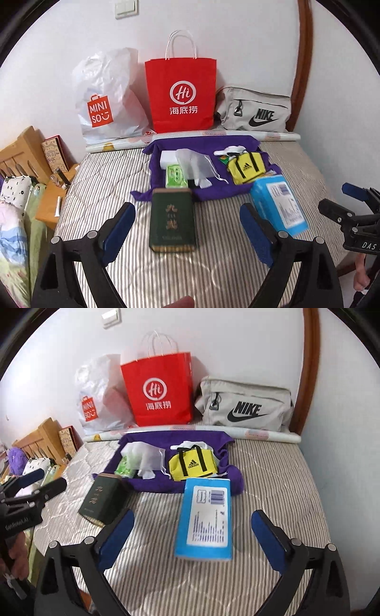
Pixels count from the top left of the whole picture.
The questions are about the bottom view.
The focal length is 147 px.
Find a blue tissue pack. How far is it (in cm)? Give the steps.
Position in the image: (206, 519)
Opposite edges: (179, 518), (231, 519)
Size in pixels = sqrt((231 - 179)**2 + (519 - 518)**2) = 52 px
Actual size ~ 8.8 cm
Distance from the camera = focal length * actual size / size in pixels = 147 * 8.8 / 52 = 24.9 cm
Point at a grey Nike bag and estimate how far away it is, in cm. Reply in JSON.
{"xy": [245, 405], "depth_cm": 42.0}
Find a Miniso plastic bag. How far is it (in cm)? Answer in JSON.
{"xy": [95, 398], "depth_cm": 39.8}
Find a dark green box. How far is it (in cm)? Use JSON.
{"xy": [102, 501], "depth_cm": 26.0}
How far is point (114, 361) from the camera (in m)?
0.372
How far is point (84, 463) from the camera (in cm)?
44.4
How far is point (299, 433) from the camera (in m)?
0.566
